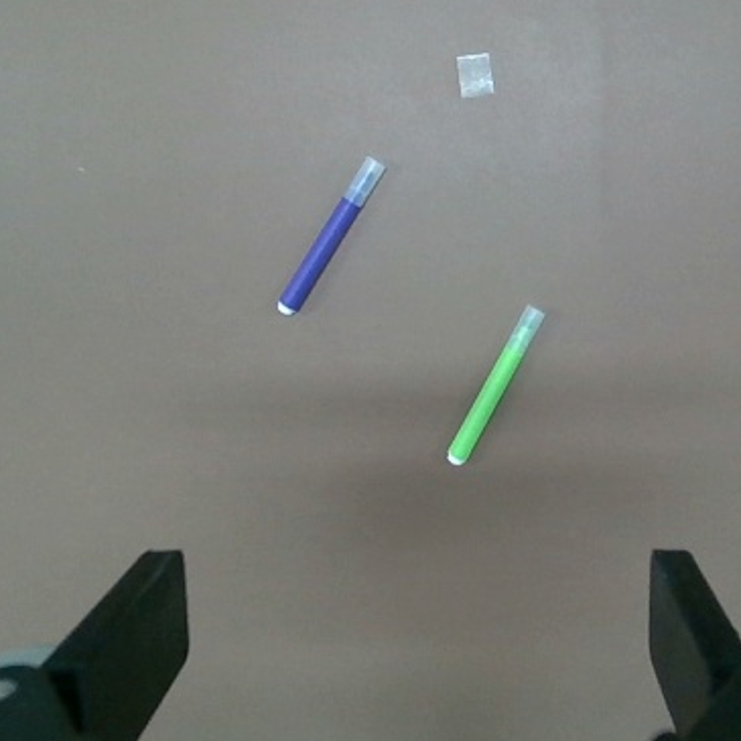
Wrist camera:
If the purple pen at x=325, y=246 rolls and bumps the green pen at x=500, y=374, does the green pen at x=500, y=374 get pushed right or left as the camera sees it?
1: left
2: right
2
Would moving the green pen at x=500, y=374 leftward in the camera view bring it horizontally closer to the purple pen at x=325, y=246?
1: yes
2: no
1
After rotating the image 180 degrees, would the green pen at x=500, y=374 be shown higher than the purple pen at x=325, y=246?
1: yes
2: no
1
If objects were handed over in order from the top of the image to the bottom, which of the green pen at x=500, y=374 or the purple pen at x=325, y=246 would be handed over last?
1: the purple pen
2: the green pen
2
